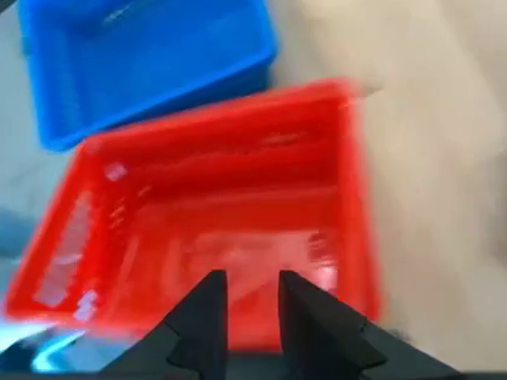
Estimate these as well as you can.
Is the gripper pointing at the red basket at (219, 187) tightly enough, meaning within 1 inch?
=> yes
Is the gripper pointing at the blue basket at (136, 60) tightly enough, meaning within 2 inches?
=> no
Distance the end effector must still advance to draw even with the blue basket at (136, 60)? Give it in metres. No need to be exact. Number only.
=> 0.22
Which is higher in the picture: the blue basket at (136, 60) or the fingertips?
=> the blue basket at (136, 60)
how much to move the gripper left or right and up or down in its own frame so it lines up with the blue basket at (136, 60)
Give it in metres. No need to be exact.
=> 0.07 left, 0.06 up
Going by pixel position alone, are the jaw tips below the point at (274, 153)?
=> yes
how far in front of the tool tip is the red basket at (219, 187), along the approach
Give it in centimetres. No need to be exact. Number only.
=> 13
